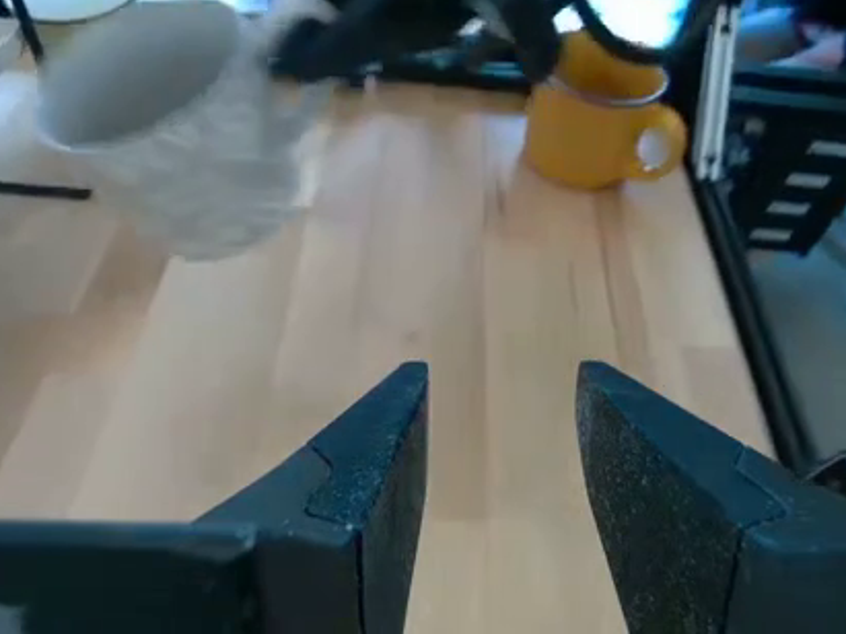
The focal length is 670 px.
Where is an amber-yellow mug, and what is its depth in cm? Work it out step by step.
Position in the image: (593, 110)
Edges: (536, 91), (681, 159)
Apparent size = √((681 - 536)² + (159 - 91)²) = 160 px
Physical size ≈ 13.3 cm
Distance from the camera = focal length × physical size / apparent size = 670 × 13.3 / 160 = 55.7 cm
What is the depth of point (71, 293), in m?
0.471
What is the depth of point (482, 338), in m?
0.477
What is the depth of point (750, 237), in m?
0.809
